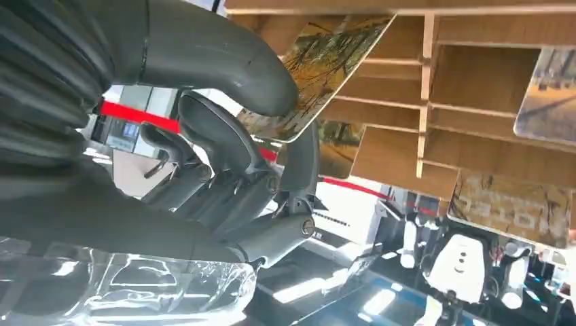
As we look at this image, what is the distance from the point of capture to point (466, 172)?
172mm

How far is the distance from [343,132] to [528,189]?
0.106 m

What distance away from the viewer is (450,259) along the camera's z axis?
1816mm

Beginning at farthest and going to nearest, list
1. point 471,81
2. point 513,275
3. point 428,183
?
point 513,275 → point 428,183 → point 471,81

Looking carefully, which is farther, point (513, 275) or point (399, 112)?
point (513, 275)

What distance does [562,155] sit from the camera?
0.510 ft

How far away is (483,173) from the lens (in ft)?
0.553

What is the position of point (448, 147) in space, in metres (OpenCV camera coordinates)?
(0.098, -0.011, 0.179)

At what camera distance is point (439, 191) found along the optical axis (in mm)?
201

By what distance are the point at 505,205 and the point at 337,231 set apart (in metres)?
7.770

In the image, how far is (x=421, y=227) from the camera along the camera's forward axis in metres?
2.031

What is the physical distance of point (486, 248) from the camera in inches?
68.87

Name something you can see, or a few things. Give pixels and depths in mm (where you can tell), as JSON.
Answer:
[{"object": "box", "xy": [475, 81], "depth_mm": 142}, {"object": "brown-patterned card", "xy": [319, 64]}]

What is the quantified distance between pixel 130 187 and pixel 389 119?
1290mm

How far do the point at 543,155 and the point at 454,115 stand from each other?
52 millimetres

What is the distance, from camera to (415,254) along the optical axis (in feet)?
6.541

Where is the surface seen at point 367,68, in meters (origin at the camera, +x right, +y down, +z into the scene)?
(0.044, -0.053, 0.162)

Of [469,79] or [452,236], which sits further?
[452,236]
